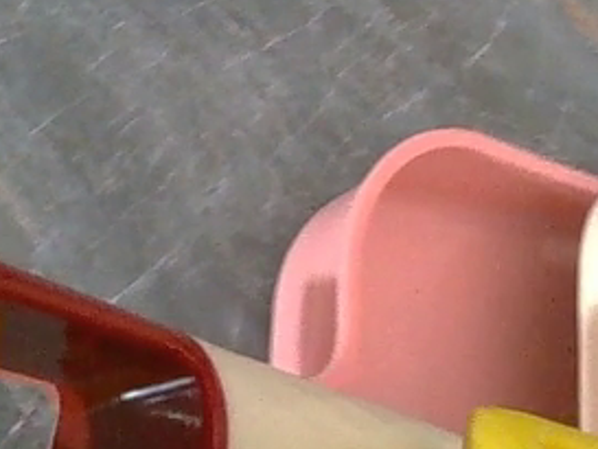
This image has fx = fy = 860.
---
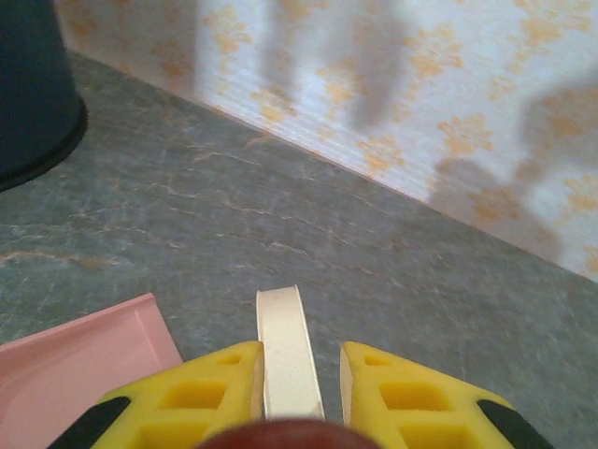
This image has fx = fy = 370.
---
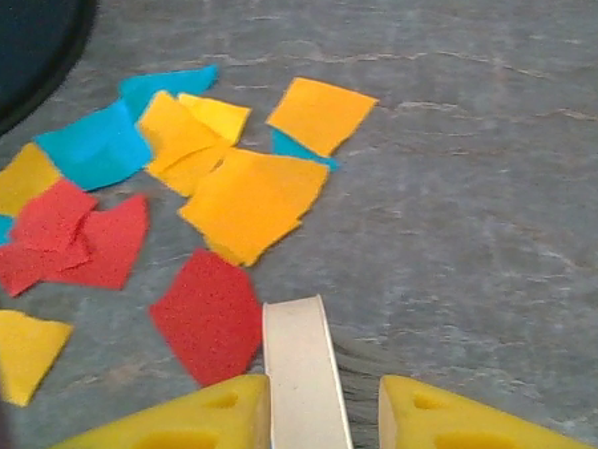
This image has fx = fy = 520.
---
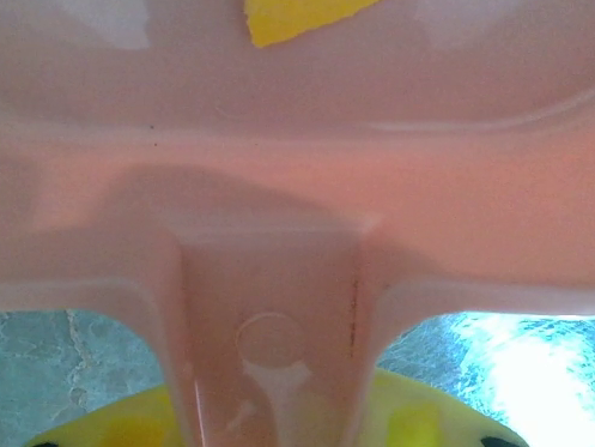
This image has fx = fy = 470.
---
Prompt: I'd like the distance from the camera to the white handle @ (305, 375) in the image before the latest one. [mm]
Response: 164 millimeters

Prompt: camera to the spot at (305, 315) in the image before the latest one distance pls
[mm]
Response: 179 millimeters

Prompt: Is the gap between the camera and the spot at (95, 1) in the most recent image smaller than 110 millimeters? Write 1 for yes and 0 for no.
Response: 1

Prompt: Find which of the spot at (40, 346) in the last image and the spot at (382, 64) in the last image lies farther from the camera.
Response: the spot at (40, 346) in the last image

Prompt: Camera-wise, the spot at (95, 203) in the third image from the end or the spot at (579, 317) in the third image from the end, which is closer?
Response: the spot at (95, 203) in the third image from the end

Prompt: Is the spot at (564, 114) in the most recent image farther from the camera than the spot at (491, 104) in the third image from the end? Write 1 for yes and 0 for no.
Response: 0

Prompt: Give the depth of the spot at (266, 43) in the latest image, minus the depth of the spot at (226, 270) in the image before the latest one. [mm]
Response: -203 millimeters

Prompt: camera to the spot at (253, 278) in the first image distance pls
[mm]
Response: 182 millimeters

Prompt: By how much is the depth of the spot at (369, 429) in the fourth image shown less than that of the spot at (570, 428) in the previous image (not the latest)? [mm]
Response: 154 millimeters

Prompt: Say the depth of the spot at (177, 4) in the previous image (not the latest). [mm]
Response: 364 millimeters

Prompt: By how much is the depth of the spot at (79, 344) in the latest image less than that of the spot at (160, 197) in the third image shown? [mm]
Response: 172 millimeters

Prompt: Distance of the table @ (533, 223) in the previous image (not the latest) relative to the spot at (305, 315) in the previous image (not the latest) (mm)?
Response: 142 millimeters

